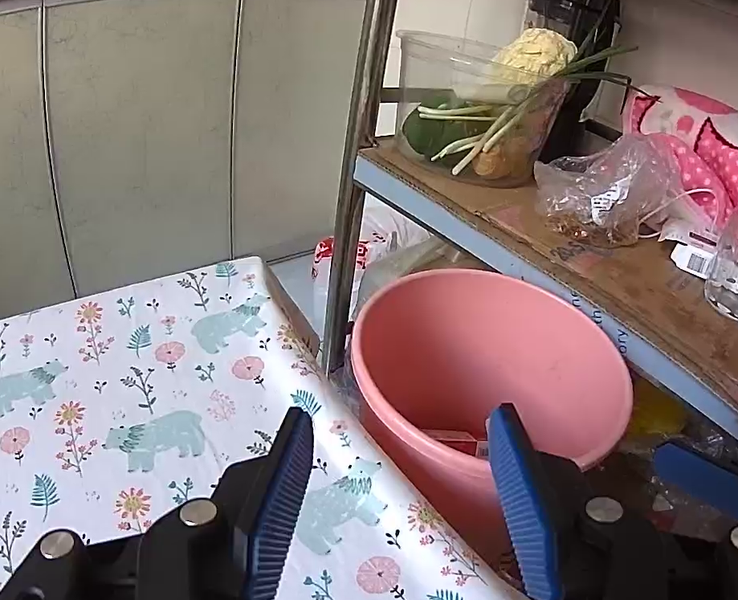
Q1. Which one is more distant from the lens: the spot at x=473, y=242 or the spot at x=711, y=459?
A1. The spot at x=473, y=242.

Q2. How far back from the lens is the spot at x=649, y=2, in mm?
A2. 583 millimetres.

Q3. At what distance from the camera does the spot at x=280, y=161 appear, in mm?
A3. 1114 millimetres.

